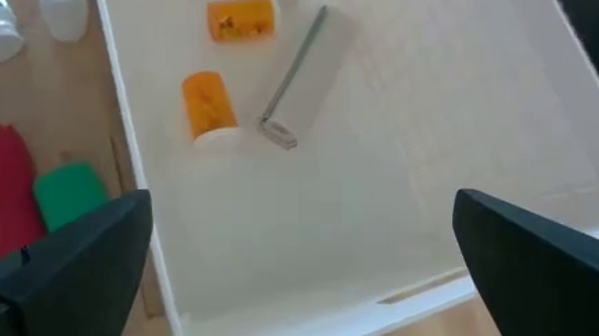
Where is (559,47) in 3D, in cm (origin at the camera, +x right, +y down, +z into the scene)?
(18.5, -8.6, 32.4)

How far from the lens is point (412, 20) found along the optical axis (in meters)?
0.430

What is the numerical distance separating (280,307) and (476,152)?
0.725ft

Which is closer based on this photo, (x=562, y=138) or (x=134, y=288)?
(x=134, y=288)

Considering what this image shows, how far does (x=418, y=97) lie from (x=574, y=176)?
15.8cm

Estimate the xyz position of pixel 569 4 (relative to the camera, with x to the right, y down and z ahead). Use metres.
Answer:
(1.214, -0.737, 2.034)

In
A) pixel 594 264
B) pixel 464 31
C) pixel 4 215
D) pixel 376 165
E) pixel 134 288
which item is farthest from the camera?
pixel 376 165

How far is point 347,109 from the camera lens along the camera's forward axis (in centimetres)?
48.0

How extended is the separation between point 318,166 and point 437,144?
0.117 m

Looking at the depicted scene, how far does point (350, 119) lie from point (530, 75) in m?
0.181

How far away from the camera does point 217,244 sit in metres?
0.399

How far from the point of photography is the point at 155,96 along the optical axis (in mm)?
417

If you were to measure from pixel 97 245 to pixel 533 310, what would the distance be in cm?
7.9

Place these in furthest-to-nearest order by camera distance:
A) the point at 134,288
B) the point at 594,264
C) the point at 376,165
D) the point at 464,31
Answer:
the point at 376,165 → the point at 464,31 → the point at 134,288 → the point at 594,264

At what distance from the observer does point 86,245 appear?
7.4cm

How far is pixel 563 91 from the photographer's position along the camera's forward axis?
1.082ft

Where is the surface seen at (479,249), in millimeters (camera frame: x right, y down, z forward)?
(39, 18, 101)

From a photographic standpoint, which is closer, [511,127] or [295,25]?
[511,127]

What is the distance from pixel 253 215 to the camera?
0.417 metres

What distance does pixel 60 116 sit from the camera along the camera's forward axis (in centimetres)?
38.9

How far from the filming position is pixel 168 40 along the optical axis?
1.436 feet

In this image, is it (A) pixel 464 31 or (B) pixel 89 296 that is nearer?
(B) pixel 89 296

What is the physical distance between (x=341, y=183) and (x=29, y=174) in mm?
280
